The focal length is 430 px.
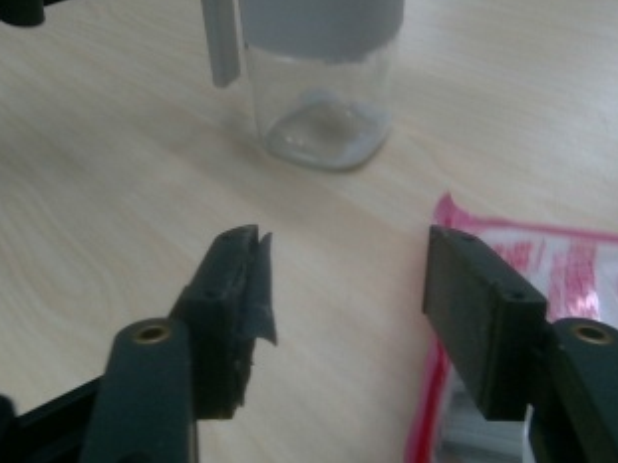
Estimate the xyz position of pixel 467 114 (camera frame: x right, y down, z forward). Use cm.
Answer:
(10.4, -7.7, 28.4)

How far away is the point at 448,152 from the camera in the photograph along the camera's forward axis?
258mm

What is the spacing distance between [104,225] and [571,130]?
0.281 meters

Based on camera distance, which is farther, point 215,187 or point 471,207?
point 215,187

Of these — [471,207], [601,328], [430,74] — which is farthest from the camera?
[430,74]

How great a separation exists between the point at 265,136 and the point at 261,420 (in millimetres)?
158

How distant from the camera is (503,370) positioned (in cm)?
7.3

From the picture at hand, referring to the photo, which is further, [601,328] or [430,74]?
[430,74]

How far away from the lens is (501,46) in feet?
1.141

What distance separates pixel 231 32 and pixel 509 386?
0.236m

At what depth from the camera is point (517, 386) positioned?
0.242 feet

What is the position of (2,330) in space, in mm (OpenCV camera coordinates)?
(-136, 44, 188)

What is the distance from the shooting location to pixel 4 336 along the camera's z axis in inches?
7.33

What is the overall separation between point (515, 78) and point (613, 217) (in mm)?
141

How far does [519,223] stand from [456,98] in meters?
0.121

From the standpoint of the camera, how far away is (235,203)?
0.236 m

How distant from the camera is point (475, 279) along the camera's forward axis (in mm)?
80

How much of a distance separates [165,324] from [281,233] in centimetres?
15.1

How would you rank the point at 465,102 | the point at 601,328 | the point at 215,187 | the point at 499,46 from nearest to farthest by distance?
the point at 601,328 < the point at 215,187 < the point at 465,102 < the point at 499,46

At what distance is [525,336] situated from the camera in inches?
2.80

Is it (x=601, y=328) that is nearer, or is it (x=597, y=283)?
(x=601, y=328)

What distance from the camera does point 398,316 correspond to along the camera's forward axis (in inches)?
7.23

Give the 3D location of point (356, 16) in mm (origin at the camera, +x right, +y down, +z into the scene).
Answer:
(20, -92, 184)
